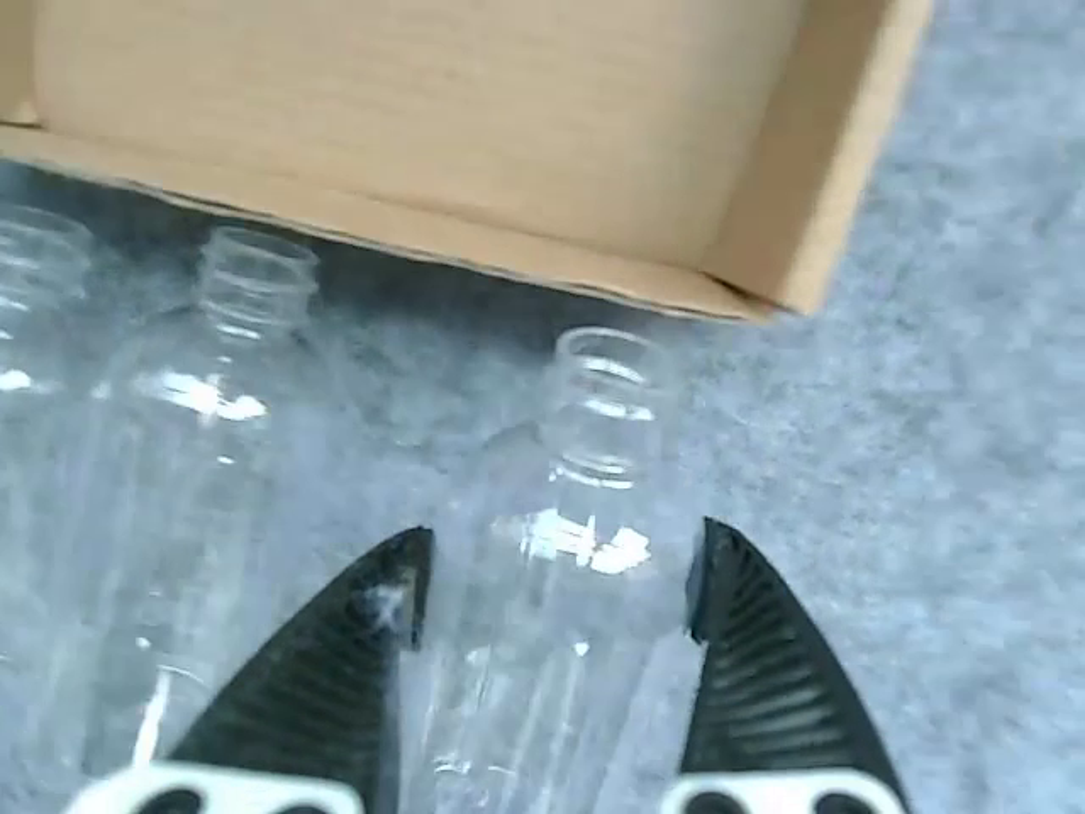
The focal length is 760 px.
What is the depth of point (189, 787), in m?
0.07
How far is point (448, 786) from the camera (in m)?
0.18
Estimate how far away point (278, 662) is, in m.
0.09
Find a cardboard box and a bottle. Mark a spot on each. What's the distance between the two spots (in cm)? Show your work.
Cardboard box: at (656, 153), depth ~ 14.7 cm
Bottle: at (212, 399), depth ~ 16.5 cm
Difference in the image plane ~ 10.5 cm
Depth difference = 16.5 - 14.7 = 1.8 cm
Distance = sqrt(difference in the image plane**2 + depth difference**2) = sqrt(10.5**2 + 1.8**2) = 10.7 cm
